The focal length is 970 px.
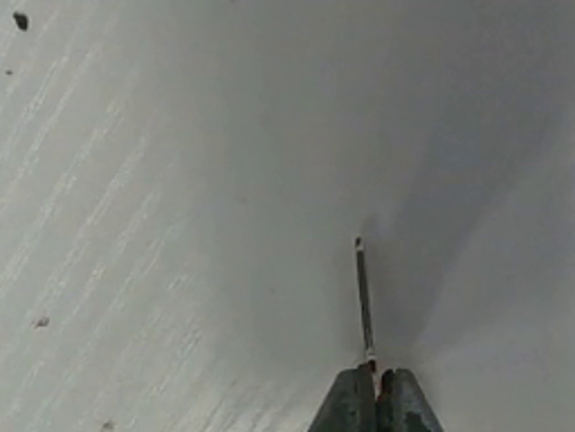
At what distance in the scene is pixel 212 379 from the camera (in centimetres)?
16.0

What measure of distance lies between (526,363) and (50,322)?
7.7 cm

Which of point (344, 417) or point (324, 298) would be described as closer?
point (344, 417)

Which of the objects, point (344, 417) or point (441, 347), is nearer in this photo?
point (344, 417)

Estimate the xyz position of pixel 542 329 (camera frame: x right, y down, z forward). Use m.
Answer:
(0.041, 0.018, 0.152)

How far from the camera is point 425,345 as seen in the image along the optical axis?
6.09 inches

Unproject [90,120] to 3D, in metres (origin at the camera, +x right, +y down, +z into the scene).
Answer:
(-0.029, -0.014, 0.150)

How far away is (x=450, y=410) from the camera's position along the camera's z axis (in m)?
0.158

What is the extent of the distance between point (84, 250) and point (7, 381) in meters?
0.027

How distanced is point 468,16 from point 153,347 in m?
0.072

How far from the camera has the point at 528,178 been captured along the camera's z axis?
0.145 meters

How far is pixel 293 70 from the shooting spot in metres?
0.145

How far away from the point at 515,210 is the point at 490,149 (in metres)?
0.010

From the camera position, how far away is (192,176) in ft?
0.495

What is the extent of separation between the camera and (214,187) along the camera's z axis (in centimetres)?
15.1

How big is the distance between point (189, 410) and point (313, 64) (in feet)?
0.200

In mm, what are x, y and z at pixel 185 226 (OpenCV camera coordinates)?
(-15, 2, 153)

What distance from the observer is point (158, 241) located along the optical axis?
0.155m

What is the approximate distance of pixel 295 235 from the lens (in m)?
0.152
